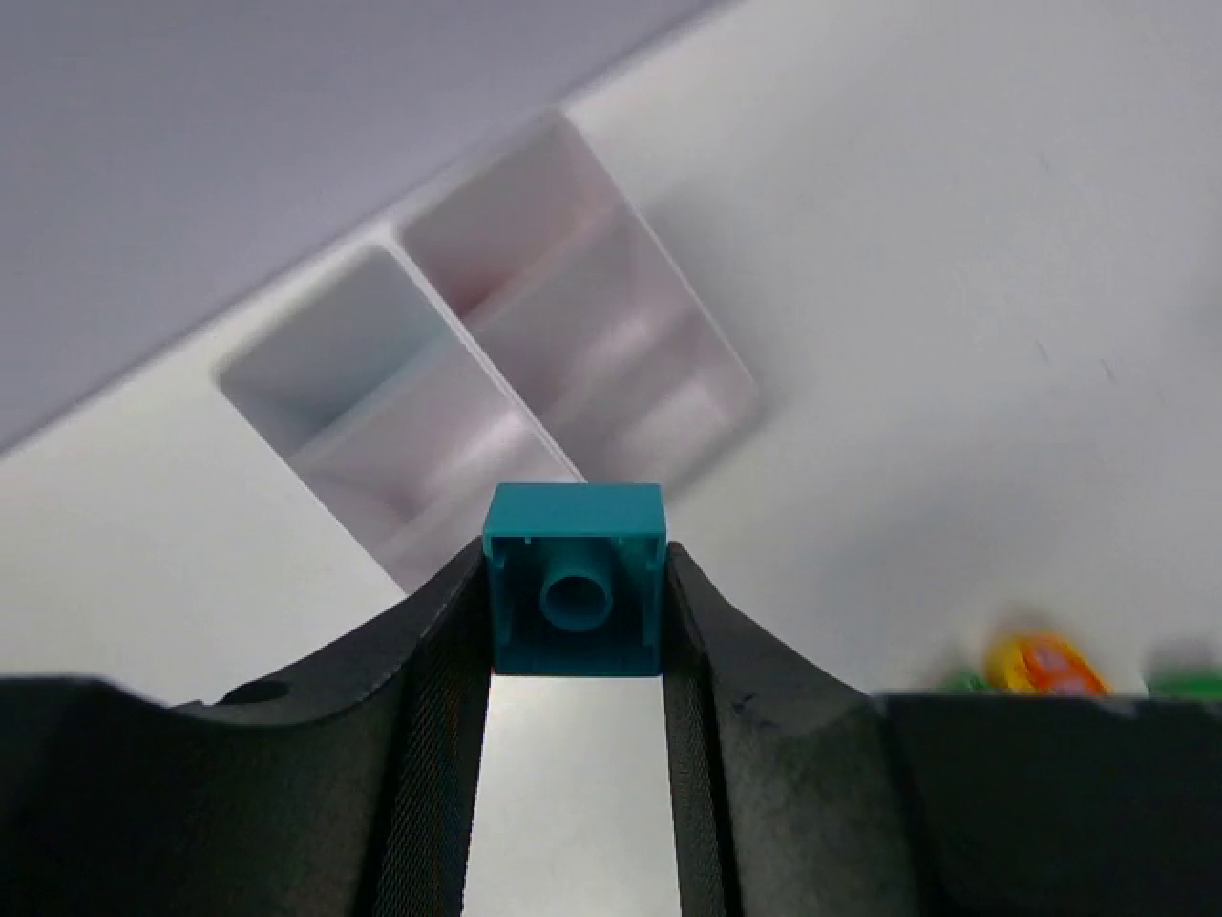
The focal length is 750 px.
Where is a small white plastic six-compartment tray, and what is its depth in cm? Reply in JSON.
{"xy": [510, 333], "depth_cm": 33.7}
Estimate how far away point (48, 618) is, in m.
0.446
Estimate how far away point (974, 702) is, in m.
0.034
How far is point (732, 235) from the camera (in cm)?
46.2
